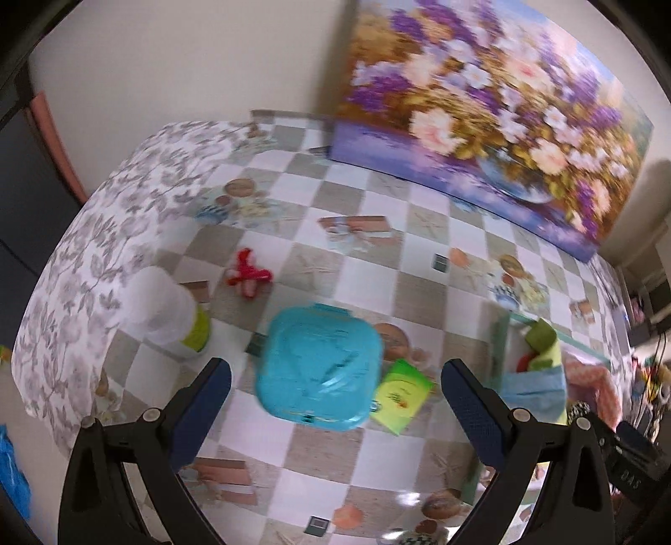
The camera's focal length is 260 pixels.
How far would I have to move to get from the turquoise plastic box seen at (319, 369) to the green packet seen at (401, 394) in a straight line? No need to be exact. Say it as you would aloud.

ten centimetres

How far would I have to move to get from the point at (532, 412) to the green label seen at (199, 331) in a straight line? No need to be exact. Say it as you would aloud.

thirty-five centimetres

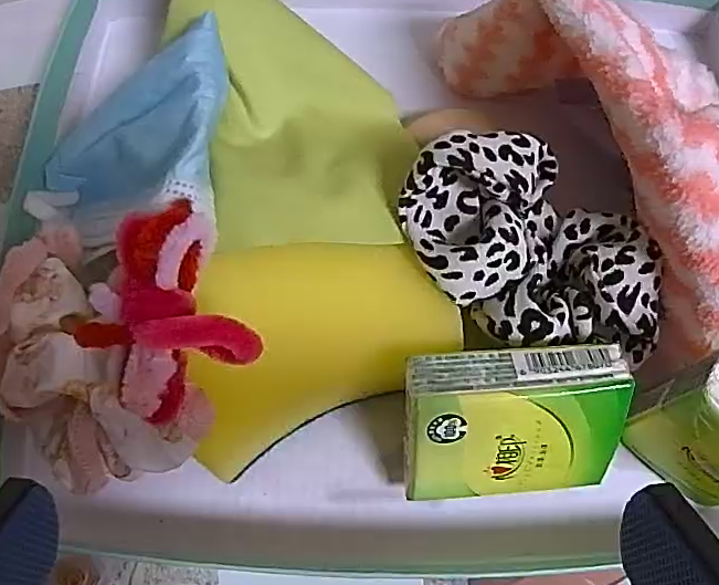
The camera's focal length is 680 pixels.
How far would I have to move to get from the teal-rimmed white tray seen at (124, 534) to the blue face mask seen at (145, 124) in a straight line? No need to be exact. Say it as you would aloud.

thirteen centimetres

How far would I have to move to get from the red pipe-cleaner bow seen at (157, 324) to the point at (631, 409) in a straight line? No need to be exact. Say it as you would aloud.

sixteen centimetres

